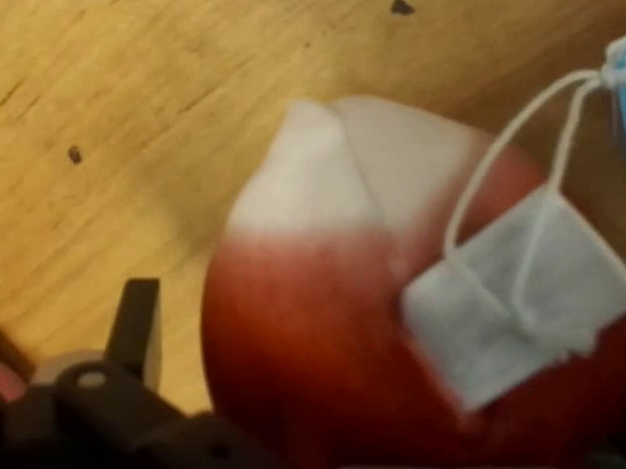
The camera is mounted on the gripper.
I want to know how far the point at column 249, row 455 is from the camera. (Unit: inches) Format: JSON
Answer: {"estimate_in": 3.6}
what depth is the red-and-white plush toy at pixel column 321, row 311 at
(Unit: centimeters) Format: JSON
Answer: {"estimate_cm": 12.1}
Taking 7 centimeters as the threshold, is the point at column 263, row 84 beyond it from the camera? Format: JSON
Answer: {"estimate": true}
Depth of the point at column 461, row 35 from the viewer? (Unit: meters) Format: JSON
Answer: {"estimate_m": 0.161}
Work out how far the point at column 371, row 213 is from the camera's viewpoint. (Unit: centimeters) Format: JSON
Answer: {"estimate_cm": 12.3}
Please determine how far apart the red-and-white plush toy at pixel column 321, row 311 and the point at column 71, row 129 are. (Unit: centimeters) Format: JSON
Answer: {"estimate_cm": 10.4}
